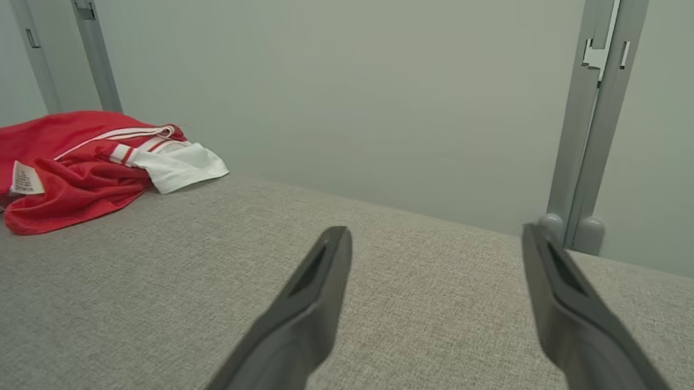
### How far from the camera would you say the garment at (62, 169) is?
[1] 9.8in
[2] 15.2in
2

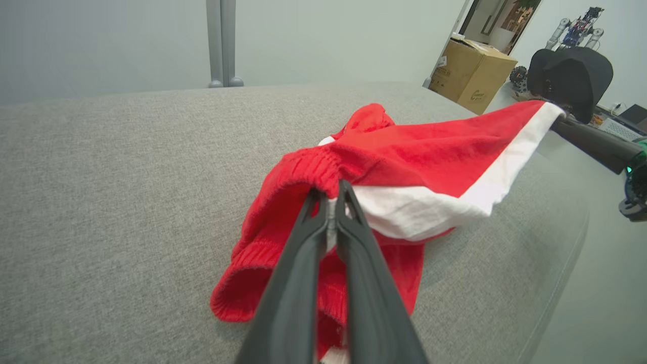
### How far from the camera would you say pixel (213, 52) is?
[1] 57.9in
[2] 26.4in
2

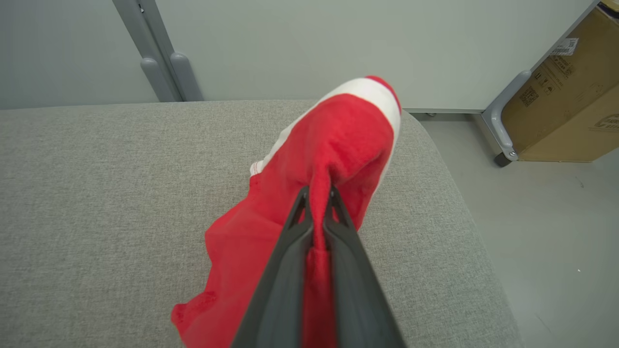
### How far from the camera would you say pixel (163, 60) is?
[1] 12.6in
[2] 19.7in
2

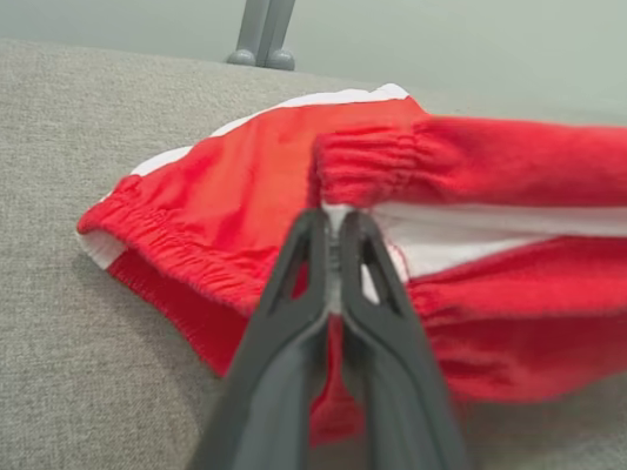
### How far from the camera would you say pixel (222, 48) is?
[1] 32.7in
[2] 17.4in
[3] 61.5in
1

